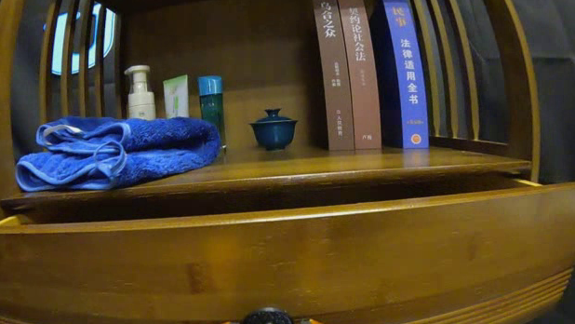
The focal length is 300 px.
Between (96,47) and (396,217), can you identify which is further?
(96,47)

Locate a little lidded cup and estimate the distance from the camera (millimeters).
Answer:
(274, 130), 443 millimeters

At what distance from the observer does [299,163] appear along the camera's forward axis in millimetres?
289

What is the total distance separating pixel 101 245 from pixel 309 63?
51.6 centimetres

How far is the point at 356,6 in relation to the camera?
1.261 ft

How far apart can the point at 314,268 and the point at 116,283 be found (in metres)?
0.103

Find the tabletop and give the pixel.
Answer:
[314, 166]

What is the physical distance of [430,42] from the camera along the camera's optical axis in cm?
42.6

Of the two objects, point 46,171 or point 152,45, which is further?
point 152,45

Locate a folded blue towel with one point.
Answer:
(114, 152)

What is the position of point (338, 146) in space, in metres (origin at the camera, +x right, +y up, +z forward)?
(0.069, 0.025, 0.412)

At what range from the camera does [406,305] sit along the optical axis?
141 millimetres

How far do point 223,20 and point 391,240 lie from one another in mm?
560

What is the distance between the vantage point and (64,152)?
0.232 m

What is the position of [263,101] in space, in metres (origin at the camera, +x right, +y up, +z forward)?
(-0.042, 0.128, 0.552)

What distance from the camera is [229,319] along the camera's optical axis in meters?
0.132

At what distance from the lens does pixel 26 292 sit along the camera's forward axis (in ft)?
0.397

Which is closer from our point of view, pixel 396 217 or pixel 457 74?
pixel 396 217

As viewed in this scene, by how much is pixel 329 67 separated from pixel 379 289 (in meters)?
0.341

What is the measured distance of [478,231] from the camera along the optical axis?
144 mm
